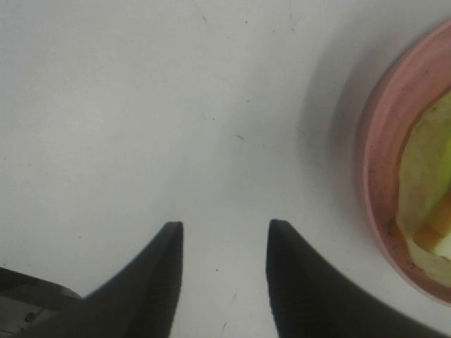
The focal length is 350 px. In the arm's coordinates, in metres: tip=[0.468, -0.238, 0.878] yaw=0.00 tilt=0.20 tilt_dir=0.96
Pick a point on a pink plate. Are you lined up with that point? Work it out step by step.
Pink plate: at (417, 80)
Going straight down, the gripper lands at: (199, 164)
Offset right in the image ≈ 0.151 m
Offset up in the image ≈ 0.059 m
Image right, in the arm's axes = (cos(yaw), sin(yaw)) = (cos(0.00), sin(0.00)) = (1.000, 0.000)
Image up, in the arm's axes = (-sin(yaw), cos(yaw)) = (0.000, 1.000)
Move = offset right · image right + offset up · image up = 0.151 · (1.000, 0.000) + 0.059 · (0.000, 1.000) = (0.151, 0.059) m
Target = tip + move = (0.468, -0.238) + (0.151, 0.059) = (0.619, -0.179) m
Length of the move = √(0.151² + 0.059²) = 0.162 m
Lined up (within 0.02 m)? 0.162 ≥ 0.02, so no
